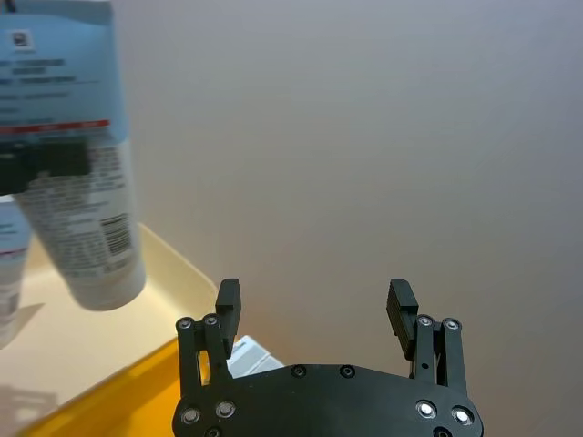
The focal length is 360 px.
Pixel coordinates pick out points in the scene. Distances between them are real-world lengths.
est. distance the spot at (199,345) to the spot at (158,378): 30 centimeters
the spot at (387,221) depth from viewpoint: 35 centimeters
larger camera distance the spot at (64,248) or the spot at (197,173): the spot at (197,173)
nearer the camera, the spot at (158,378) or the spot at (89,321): the spot at (158,378)
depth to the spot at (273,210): 42 centimeters
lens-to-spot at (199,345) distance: 14 centimeters
